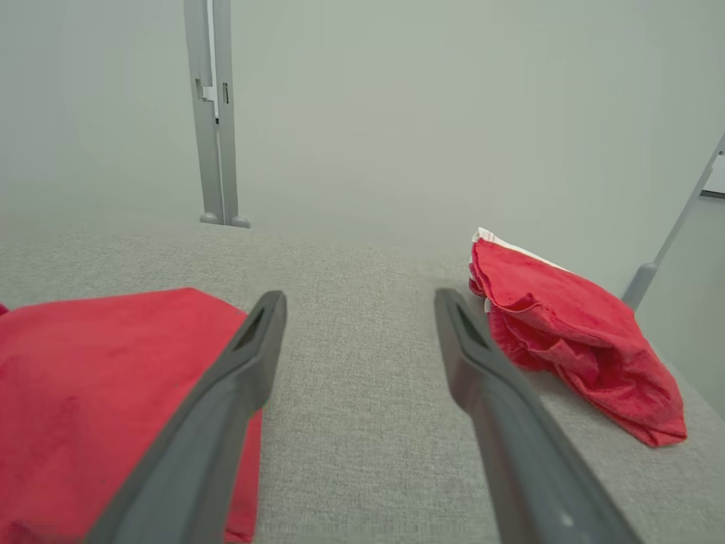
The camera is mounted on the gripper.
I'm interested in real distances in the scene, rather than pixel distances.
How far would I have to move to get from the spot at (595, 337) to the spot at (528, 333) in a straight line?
4.1 centimetres
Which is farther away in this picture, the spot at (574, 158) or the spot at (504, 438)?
the spot at (574, 158)
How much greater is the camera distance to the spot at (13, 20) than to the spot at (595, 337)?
36.9 centimetres
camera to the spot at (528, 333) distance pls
26.8 centimetres
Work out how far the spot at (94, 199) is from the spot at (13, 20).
35.2 centimetres
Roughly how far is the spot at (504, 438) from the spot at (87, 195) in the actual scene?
97.8 centimetres
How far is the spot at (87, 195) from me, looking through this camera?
78.8 centimetres
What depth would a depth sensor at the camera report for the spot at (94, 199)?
79.2 centimetres
